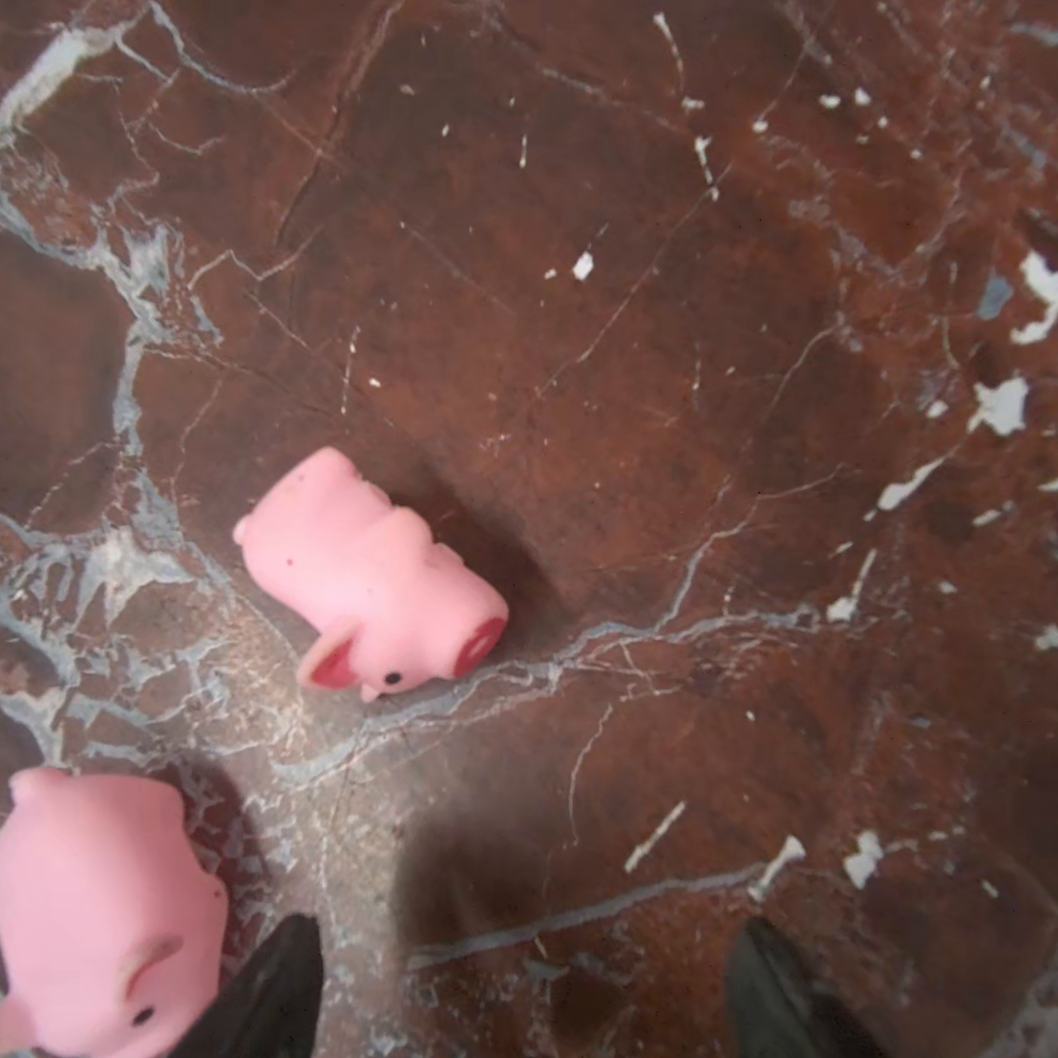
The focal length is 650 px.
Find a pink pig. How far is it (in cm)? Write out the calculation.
Pixel: (409, 618)
Edge pixels: (259, 501), (439, 676)
Size in pixels = sqrt((439 - 259)^2 + (676 - 501)^2) = 251 px
Real size: about 4.1 cm
Depth = focal length * real size / size in pixels = 650 * 4.1 / 251 = 10.6 cm
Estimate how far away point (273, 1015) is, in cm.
7.7
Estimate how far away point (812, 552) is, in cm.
12.1
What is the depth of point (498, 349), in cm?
13.4
